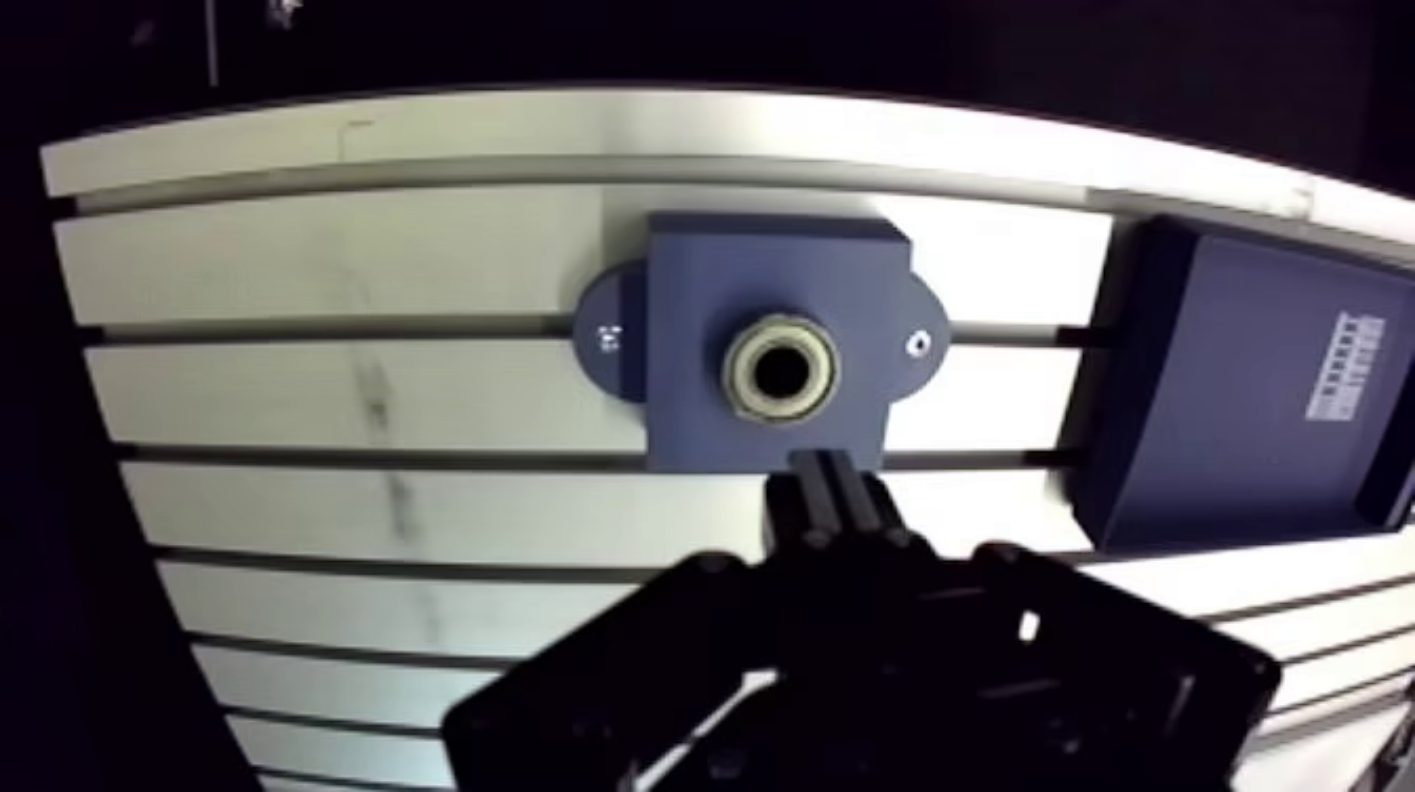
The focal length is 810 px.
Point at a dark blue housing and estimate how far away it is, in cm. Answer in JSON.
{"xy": [693, 338], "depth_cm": 22.8}
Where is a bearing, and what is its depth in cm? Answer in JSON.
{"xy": [778, 373], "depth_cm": 23.0}
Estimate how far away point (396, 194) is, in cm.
22.9
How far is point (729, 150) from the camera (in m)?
0.23
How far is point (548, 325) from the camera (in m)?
0.26
